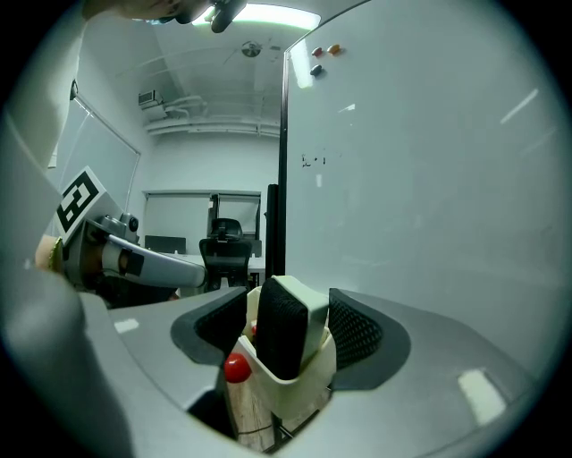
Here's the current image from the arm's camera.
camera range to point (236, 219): 222 centimetres
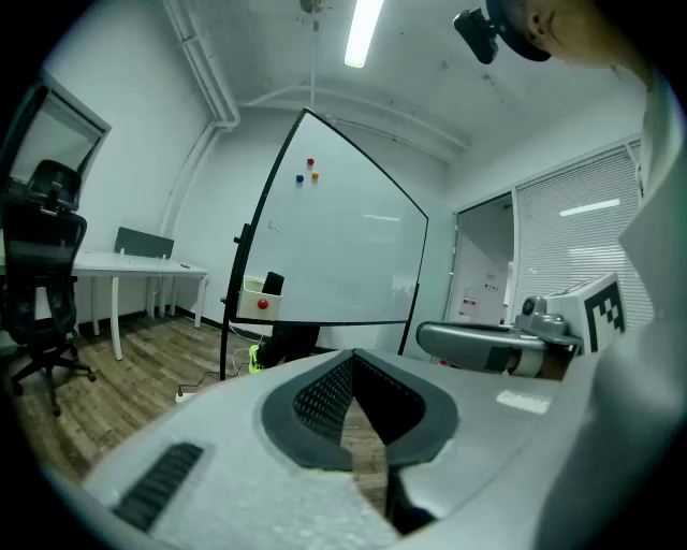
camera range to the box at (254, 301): 42 centimetres
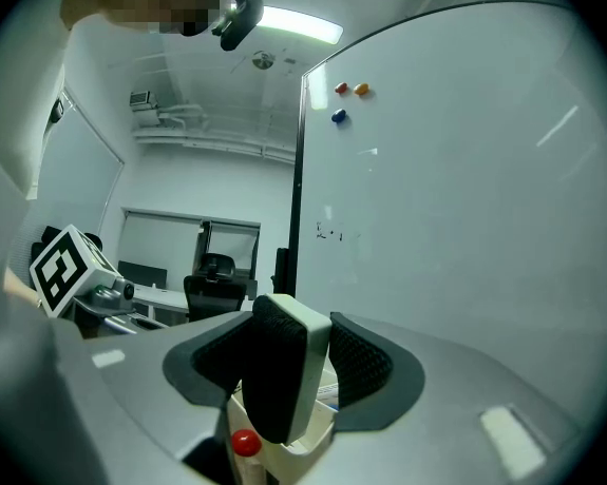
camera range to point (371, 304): 16 centimetres
